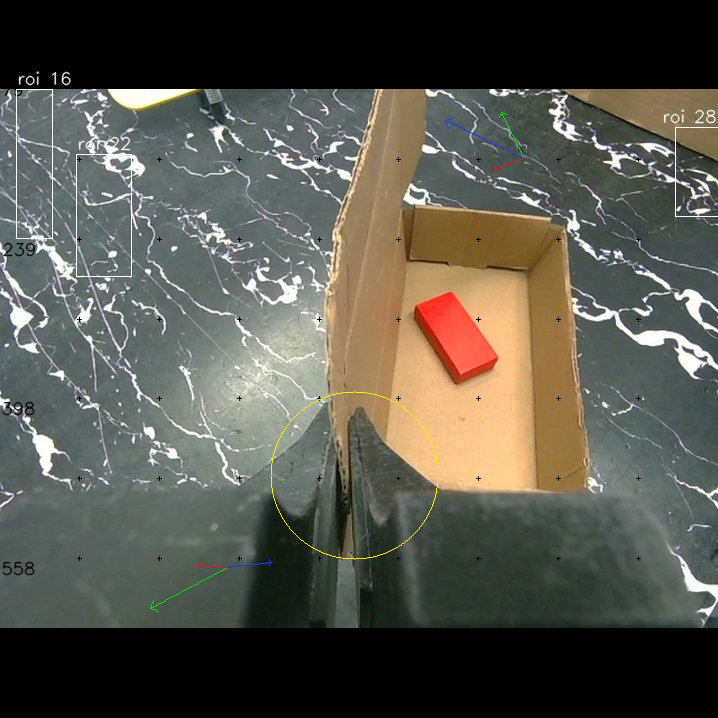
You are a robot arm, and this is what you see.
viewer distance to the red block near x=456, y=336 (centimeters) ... 28.1
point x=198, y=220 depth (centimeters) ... 35.3
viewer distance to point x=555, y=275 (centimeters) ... 27.3
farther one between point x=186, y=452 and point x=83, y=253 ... point x=83, y=253
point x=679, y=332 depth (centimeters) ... 30.0
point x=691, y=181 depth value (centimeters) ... 35.3
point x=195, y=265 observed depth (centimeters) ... 33.5
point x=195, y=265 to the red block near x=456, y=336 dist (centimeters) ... 20.2
